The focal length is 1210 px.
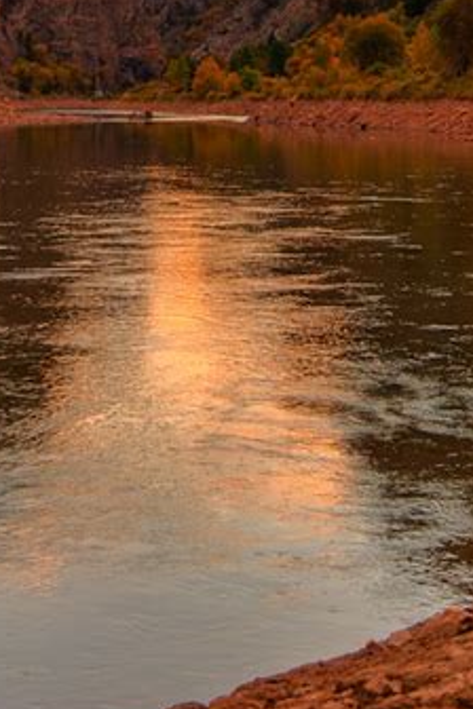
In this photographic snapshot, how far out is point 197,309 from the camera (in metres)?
22.3

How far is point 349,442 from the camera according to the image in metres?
14.3

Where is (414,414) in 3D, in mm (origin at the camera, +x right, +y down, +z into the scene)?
(2204, 721, 15541)

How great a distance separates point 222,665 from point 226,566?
6.19 ft

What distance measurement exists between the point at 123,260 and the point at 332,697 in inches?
877

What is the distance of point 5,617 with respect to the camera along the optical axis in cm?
919

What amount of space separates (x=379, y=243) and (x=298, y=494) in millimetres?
20162

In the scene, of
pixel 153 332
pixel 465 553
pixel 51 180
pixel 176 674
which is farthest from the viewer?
pixel 51 180

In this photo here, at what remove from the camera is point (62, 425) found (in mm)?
14721

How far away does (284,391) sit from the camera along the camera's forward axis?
16587 mm

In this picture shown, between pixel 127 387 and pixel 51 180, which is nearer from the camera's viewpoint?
pixel 127 387

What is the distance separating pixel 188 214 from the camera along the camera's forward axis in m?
38.5

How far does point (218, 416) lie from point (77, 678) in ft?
23.5

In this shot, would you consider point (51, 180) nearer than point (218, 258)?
No

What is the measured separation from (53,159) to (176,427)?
57355 millimetres

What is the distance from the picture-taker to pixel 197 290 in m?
24.4

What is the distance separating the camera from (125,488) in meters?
12.4

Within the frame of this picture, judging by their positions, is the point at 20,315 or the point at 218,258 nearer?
the point at 20,315

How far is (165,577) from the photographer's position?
10.1 metres

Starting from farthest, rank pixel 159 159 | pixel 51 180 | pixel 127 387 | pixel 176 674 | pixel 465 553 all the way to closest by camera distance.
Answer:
pixel 159 159 > pixel 51 180 > pixel 127 387 > pixel 465 553 > pixel 176 674

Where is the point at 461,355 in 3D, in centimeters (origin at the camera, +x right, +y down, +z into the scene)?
(342, -1, 1903)

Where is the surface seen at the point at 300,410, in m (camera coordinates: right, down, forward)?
(0.80, 0.68, 15.60)

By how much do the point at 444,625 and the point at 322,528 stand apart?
9.55 ft
